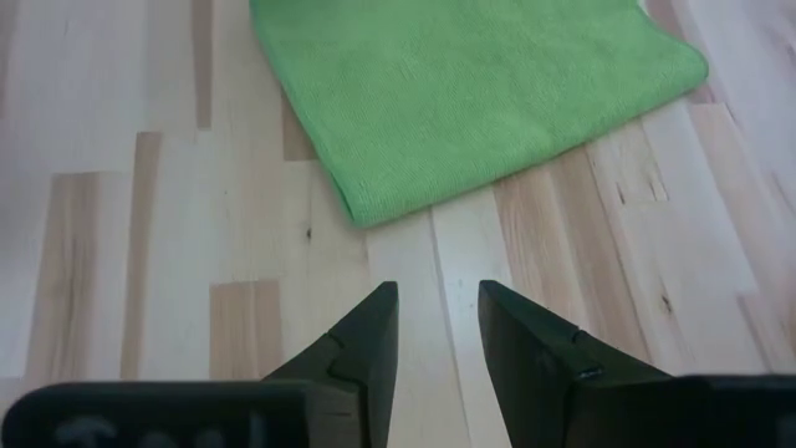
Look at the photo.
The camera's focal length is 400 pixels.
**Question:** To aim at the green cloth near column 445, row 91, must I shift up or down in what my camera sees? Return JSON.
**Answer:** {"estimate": "up"}

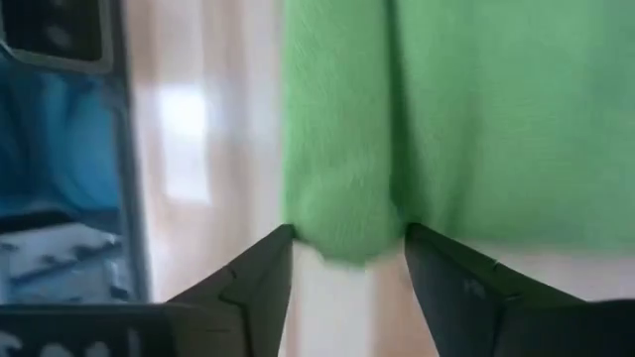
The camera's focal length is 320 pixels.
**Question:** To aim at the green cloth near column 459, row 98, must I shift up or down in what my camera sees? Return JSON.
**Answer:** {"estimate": "up"}

